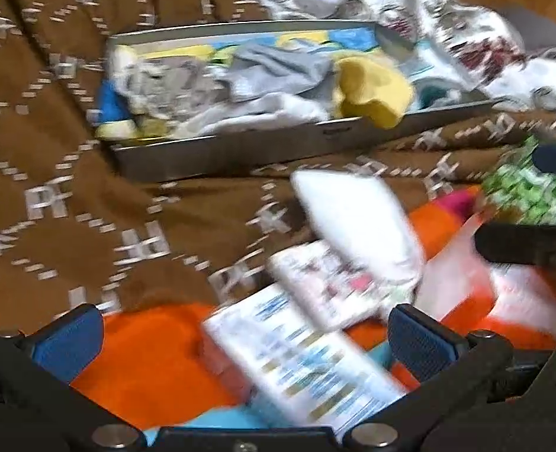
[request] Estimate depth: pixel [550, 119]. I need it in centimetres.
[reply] Roughly 35.9 cm.
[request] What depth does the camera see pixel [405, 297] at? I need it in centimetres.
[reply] Roughly 24.5 cm.
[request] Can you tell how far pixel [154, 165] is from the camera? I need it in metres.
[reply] Roughly 0.317 m.
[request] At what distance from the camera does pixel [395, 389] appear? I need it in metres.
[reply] Roughly 0.198 m.
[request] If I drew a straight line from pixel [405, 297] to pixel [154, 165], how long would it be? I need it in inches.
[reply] Roughly 7.8 in.
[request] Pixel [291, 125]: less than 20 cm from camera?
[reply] No.
